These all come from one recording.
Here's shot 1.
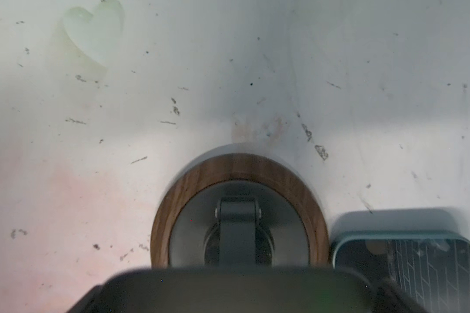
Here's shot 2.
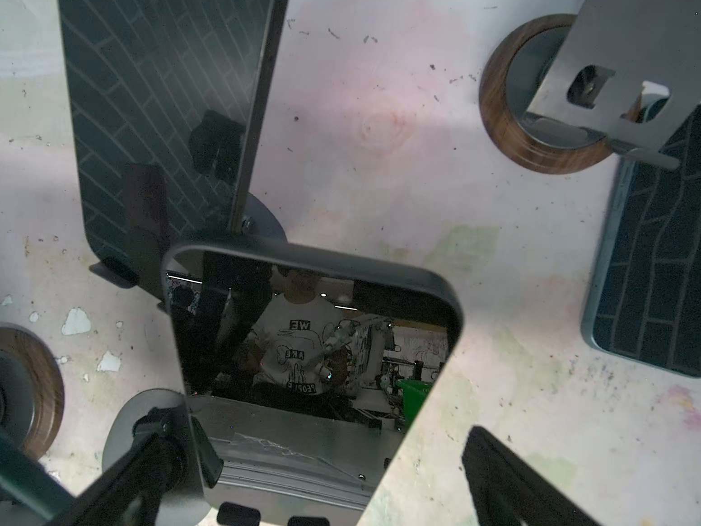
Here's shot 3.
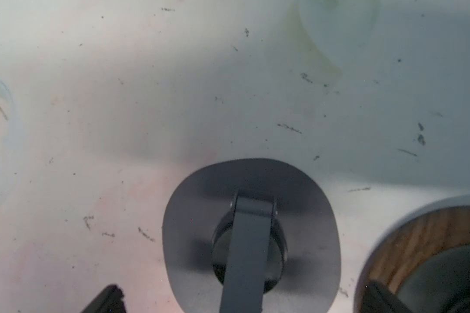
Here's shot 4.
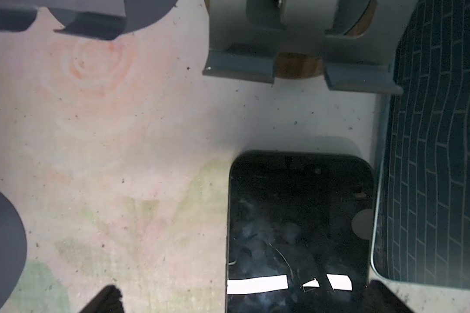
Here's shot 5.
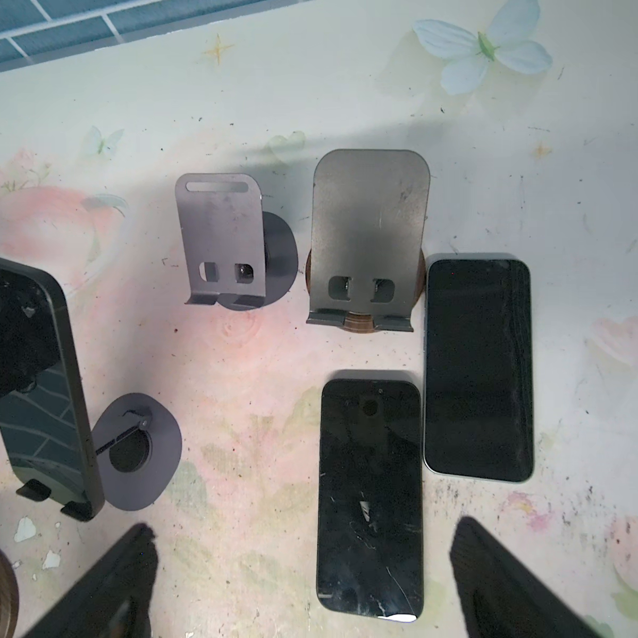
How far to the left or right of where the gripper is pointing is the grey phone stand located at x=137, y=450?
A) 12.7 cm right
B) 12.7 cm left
B
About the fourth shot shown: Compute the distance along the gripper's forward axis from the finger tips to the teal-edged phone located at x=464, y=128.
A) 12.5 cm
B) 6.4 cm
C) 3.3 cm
B
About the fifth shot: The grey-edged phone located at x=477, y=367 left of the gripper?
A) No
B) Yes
A
